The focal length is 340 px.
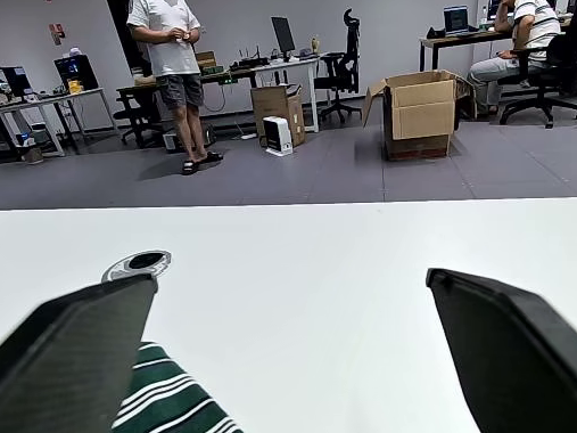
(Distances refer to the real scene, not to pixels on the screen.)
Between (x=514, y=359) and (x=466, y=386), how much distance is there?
0.021 m

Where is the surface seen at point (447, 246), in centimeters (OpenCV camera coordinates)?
(12.8, 2.4, 27.0)

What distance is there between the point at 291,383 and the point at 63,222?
38.9 centimetres

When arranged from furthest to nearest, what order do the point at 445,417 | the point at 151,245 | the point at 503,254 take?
1. the point at 151,245
2. the point at 503,254
3. the point at 445,417

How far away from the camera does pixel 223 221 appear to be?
373mm

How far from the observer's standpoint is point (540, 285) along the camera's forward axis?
0.219 metres

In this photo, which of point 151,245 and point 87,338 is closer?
point 87,338

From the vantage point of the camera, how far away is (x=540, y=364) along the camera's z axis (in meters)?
0.053

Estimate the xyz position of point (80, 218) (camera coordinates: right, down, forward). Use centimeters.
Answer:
(-26.1, 0.3, 44.8)

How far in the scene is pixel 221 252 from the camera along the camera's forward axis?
0.319 meters

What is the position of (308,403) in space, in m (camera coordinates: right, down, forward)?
(0.010, 0.095, 0.169)

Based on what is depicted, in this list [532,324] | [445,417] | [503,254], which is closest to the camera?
[532,324]

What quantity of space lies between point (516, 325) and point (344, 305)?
0.175 metres

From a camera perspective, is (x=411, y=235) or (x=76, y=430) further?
(x=411, y=235)

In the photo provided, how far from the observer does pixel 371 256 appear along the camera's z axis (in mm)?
274

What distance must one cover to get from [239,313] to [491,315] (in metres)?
0.196

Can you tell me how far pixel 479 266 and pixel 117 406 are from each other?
9.68 inches

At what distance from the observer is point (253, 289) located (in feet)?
0.859

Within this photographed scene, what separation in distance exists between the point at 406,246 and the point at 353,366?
0.125 metres

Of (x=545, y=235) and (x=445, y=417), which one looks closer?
(x=445, y=417)

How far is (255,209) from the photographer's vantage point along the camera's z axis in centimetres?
38.4

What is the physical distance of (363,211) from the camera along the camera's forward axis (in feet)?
1.124

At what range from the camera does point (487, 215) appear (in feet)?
0.986
